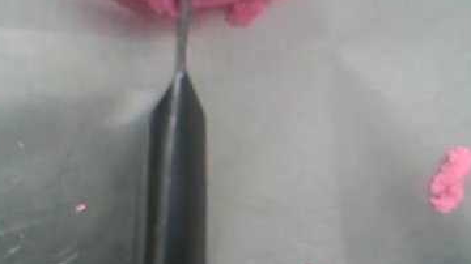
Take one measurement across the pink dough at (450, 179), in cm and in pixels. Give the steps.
True span ≈ 1.6 cm
Opposite edges: (440, 212), (461, 146)
Span in the image = √((461 - 440)² + (212 - 146)²) = 69 px
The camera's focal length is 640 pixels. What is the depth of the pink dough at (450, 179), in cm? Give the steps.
Distance from the camera = focal length × true span / span in the image = 640 × 1.6 / 69 = 14.8 cm
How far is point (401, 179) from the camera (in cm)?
15.0
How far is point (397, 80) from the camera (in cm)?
14.9
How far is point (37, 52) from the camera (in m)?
0.133
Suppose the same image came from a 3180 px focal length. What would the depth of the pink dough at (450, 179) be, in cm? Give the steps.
Distance from the camera = focal length × true span / span in the image = 3180 × 1.6 / 69 = 73.7 cm
